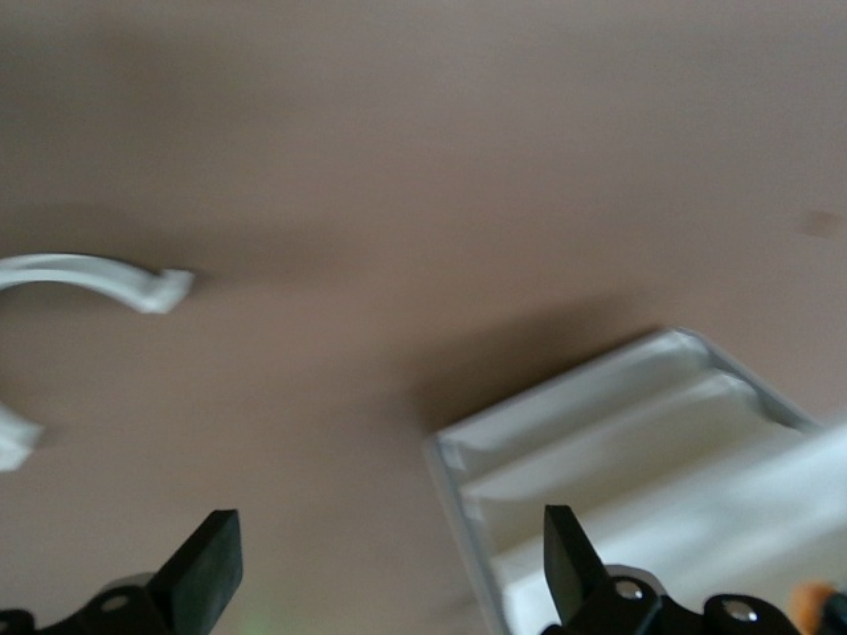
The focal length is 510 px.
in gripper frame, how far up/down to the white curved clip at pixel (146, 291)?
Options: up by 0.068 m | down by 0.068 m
up by 0.068 m
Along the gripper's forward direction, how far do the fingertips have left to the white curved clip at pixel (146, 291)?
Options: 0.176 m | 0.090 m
0.176 m
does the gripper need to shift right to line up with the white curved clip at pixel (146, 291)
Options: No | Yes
No
